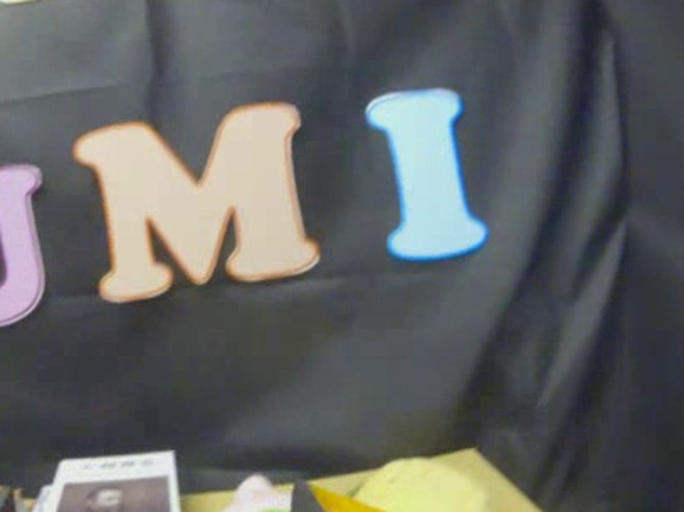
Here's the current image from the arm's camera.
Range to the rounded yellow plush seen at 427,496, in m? 0.597 m
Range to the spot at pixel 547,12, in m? 0.968 m
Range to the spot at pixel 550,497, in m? 1.017 m
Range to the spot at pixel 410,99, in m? 0.938 m
